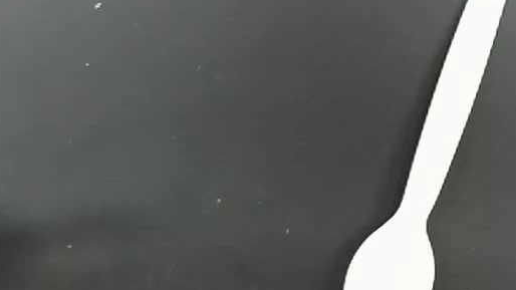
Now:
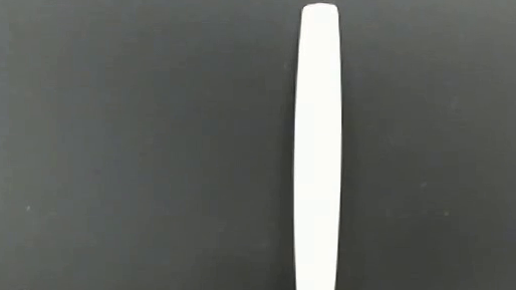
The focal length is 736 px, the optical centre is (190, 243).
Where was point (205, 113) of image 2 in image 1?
[373, 28]
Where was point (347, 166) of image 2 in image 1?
[477, 103]
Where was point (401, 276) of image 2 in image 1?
[490, 206]
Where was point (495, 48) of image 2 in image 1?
out of view
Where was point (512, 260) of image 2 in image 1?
out of view
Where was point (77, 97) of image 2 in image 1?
out of view
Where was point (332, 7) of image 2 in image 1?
out of view
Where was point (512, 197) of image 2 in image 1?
out of view
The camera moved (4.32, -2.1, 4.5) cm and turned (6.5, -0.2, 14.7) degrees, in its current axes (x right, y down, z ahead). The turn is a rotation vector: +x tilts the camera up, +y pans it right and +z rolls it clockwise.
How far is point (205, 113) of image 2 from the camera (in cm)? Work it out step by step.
Same point in image 1: (373, 28)
Lens distortion: small
Without the rotation = (373, 28) rotated by (-6.5, 0.2, -14.7) degrees = (322, 77)
Parallax in x = 322 - 205 = 117 px
Pixels from centre = 322 - 190 = 132 px
Depth = (focal length · move right - pixels from centre · move ahead) / parallax = (736 · 4.32 - 132 · 4.5) / 117 = (3179.52 - 594) / 117 = 2585.52 / 117 = 22.1 cm
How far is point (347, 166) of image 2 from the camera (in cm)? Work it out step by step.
Same point in image 1: (477, 103)
Lens distortion: small
Without the rotation = (477, 103) rotated by (-6.5, 0.2, -14.7) degrees = (441, 120)
Parallax in x = 441 - 347 = 94 px
Pixels from centre = 441 - 190 = 251 px
Depth = (focal length · move right - pixels from centre · move ahead) / parallax = (736 · 4.32 - 251 · 4.5) / 94 = (3179.52 - 1129.5) / 94 = 2050.02 / 94 = 21.8 cm
